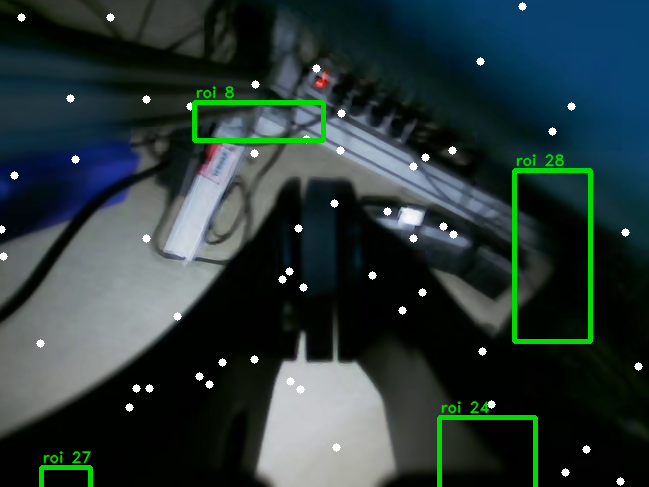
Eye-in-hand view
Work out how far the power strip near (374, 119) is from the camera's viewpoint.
64.4 centimeters, roughly.

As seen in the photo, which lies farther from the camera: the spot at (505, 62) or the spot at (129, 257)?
The spot at (129, 257) sits farther back.

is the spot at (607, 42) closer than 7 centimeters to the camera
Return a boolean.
False

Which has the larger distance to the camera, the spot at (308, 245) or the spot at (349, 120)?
The spot at (349, 120) is further.

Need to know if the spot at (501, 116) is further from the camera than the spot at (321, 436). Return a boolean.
False

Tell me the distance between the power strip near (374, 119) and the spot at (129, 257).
Just about 63.8 centimeters.

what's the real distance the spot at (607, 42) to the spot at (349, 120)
Estimated: 57.1 centimeters.

